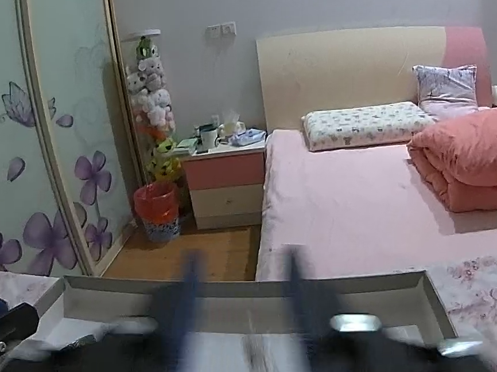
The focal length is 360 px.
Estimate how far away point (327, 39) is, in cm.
189.7
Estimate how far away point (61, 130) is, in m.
1.486
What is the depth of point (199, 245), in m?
1.848
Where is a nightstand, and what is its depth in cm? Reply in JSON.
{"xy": [222, 177], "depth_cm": 189.5}
